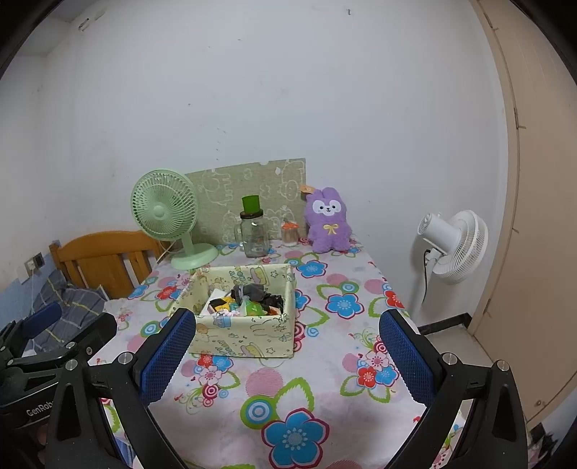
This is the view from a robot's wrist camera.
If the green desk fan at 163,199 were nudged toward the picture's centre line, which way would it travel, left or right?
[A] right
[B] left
A
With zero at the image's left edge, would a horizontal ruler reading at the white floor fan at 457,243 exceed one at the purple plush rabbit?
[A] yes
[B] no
A
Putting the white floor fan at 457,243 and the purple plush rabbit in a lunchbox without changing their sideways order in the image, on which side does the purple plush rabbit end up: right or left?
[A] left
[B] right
A
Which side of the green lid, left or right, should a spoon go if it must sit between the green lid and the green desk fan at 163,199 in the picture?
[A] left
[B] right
A
